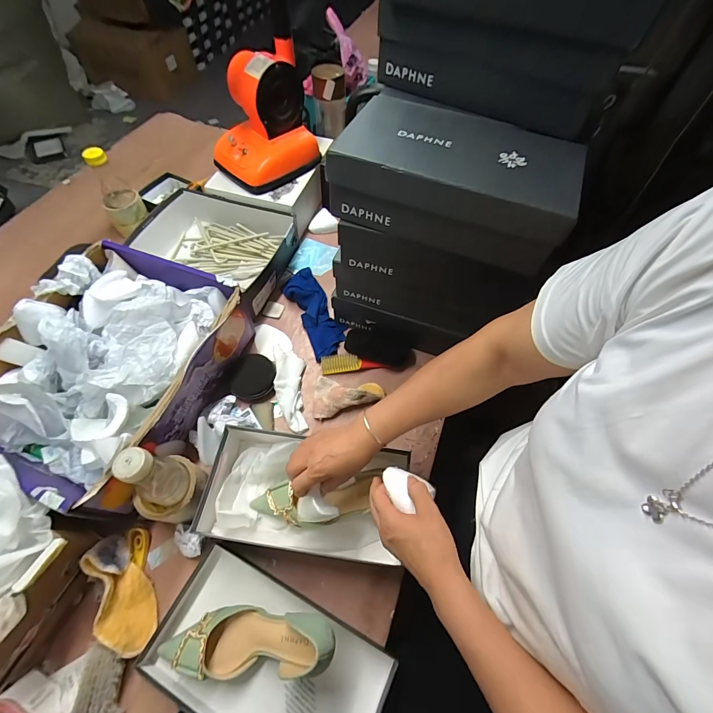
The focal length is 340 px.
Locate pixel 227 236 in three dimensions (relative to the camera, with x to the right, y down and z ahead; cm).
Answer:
(-31.5, -29.4, 84.1)

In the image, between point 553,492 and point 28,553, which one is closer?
point 553,492

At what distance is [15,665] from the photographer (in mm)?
438

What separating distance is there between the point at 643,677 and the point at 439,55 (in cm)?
62.7

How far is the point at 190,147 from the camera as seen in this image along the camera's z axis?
3.435ft

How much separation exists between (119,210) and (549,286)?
2.981ft

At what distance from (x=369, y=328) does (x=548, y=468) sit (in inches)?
19.32

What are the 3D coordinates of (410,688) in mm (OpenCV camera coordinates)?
(85, 528, 547)

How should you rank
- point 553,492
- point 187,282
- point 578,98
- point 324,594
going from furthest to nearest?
point 187,282, point 324,594, point 578,98, point 553,492

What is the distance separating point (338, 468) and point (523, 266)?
1.141 ft

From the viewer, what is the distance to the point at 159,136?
1014 mm

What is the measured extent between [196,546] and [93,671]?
17.0 centimetres

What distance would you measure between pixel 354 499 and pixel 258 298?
1.478 feet

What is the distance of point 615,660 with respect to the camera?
0.186 metres

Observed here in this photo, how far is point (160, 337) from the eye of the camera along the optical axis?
21.46 inches

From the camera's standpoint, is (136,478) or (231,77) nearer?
(136,478)

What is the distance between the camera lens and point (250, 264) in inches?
31.65

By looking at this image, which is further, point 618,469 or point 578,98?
point 578,98

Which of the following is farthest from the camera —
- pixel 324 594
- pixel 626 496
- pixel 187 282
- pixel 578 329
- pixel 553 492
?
pixel 187 282

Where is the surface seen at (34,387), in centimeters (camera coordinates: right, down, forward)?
(-51.4, 4.9, 54.9)

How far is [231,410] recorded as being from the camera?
643 millimetres

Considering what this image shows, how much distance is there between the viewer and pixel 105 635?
0.448 metres

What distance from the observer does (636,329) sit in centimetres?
22.7
